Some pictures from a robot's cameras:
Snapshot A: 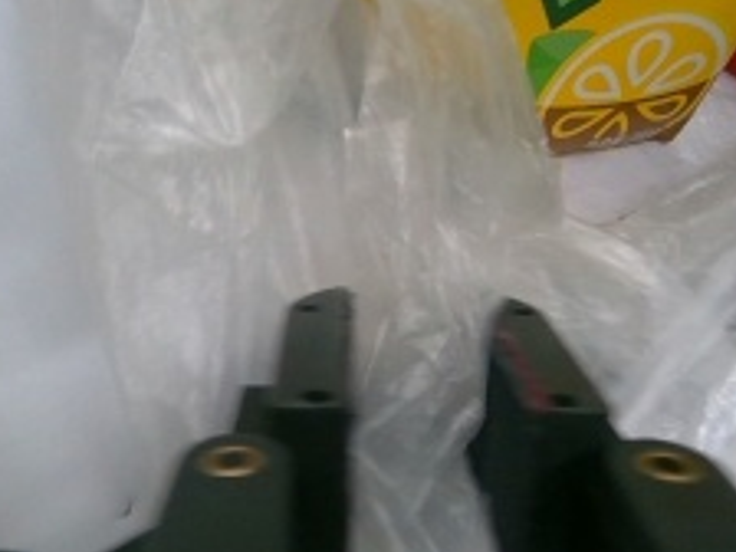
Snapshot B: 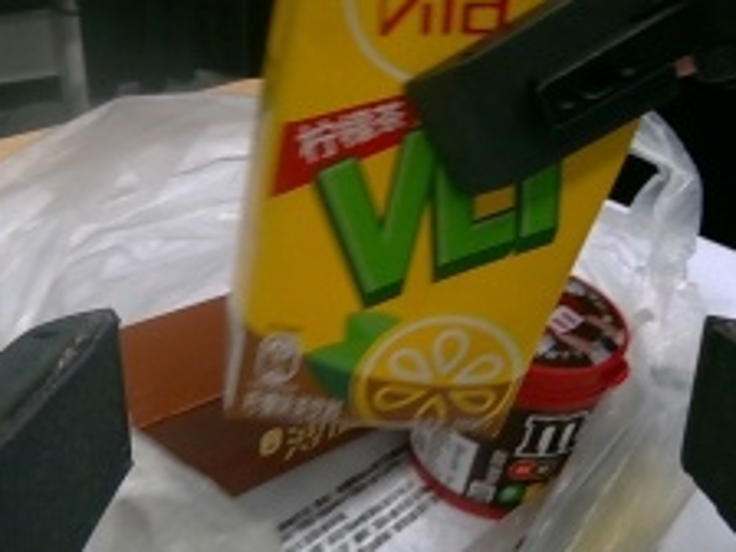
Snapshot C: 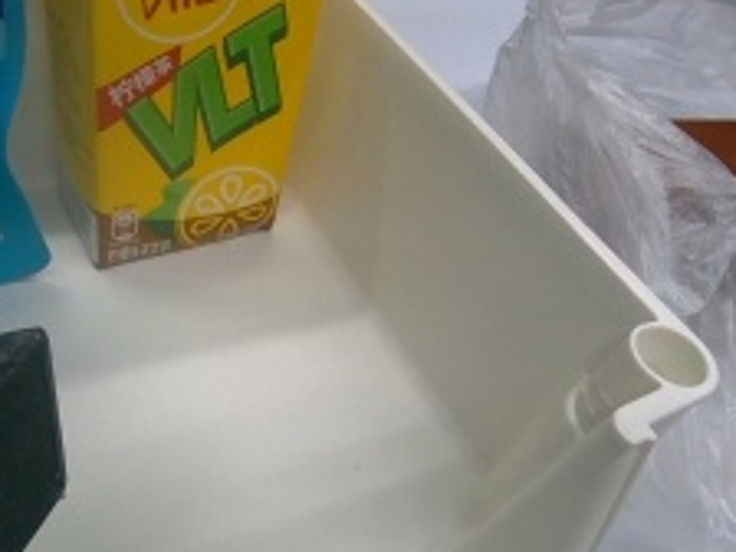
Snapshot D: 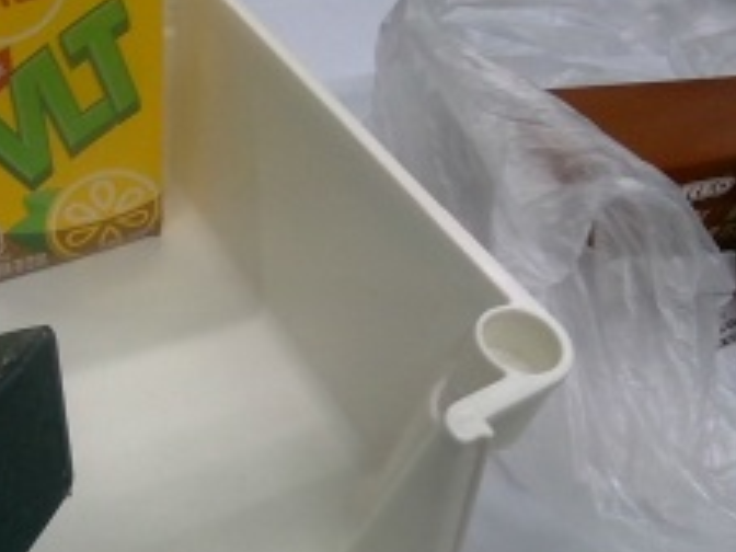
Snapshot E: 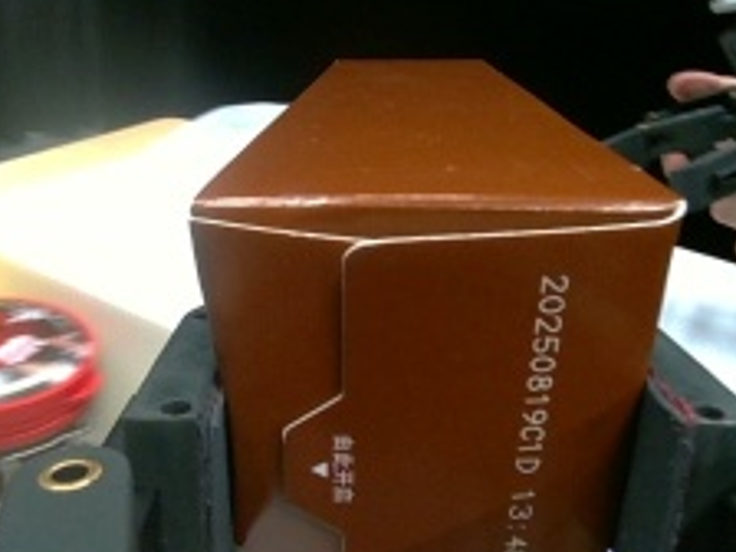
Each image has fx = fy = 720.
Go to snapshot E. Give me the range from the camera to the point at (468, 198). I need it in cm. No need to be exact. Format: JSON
{"result_cm": 7}

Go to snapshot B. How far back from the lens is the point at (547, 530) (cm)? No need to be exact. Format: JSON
{"result_cm": 21}

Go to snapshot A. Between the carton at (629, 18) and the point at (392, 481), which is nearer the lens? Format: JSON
{"result": "point at (392, 481)"}

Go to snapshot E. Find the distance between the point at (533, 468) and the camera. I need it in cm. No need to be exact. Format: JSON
{"result_cm": 8}

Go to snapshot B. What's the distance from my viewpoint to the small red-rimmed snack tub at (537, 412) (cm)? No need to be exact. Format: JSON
{"result_cm": 23}

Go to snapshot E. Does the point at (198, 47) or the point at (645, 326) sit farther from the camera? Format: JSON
{"result": "point at (198, 47)"}

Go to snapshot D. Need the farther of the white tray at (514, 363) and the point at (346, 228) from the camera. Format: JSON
{"result": "point at (346, 228)"}

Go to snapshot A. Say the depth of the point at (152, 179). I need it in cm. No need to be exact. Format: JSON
{"result_cm": 11}

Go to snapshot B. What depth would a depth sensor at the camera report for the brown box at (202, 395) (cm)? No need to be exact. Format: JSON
{"result_cm": 22}

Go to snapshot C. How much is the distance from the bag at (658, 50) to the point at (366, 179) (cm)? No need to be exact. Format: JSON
{"result_cm": 20}

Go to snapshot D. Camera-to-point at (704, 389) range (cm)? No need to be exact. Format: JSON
{"result_cm": 18}

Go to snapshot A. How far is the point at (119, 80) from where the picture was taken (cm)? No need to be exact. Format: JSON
{"result_cm": 12}

